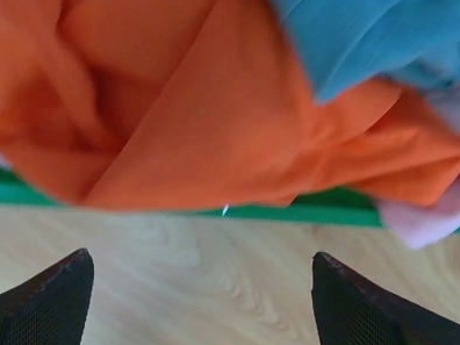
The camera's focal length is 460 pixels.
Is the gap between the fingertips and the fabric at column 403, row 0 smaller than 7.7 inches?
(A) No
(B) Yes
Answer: B
